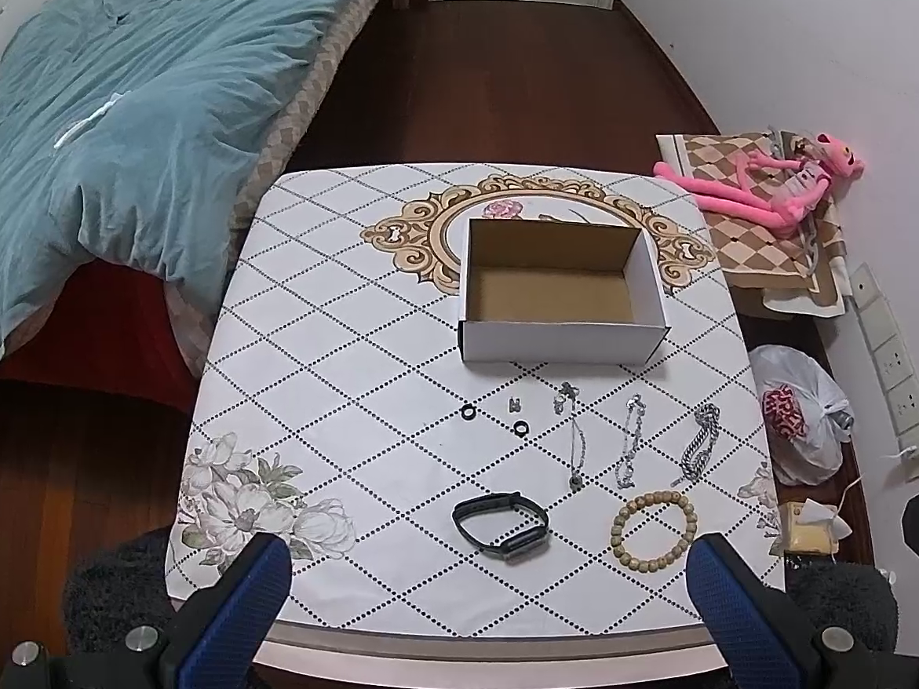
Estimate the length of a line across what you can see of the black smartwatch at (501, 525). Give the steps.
Actual size ≈ 5.7 cm
Edges: (493, 493), (511, 559)
Size in pixels = sqrt((511 - 493)^2 + (559 - 493)^2) = 68 px
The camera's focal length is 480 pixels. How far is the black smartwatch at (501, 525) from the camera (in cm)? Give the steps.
Distance from the camera = focal length * actual size / size in pixels = 480 * 5.7 / 68 = 40.2 cm
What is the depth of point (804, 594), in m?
0.362
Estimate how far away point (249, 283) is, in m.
0.485
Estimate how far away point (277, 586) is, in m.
0.100
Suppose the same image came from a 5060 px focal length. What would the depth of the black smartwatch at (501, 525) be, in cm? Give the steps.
Distance from the camera = focal length * actual size / size in pixels = 5060 * 5.7 / 68 = 424.1 cm
